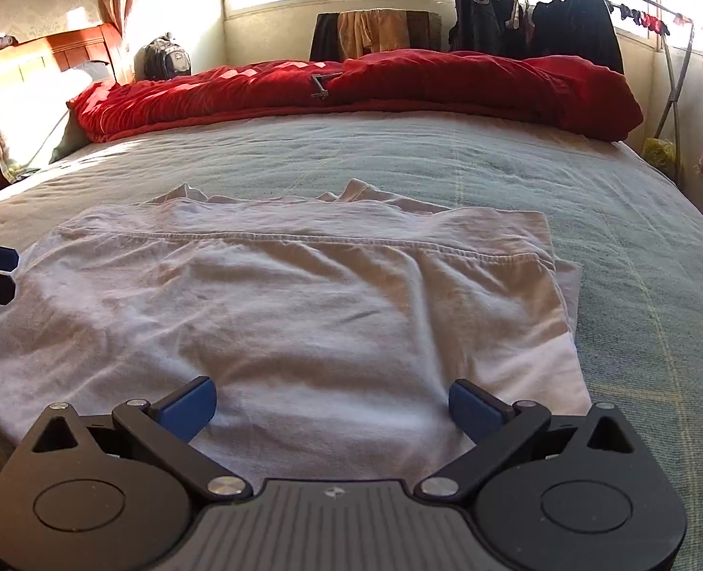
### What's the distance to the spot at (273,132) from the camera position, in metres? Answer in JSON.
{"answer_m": 0.605}

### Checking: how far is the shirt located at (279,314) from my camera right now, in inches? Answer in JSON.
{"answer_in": 7.0}

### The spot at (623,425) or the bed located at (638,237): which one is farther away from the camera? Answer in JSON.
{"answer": "bed located at (638,237)"}

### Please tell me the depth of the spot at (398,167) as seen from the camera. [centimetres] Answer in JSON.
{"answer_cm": 37.8}

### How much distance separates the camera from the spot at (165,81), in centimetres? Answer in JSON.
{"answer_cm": 113.1}

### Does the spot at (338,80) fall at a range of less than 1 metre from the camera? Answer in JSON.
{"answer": true}

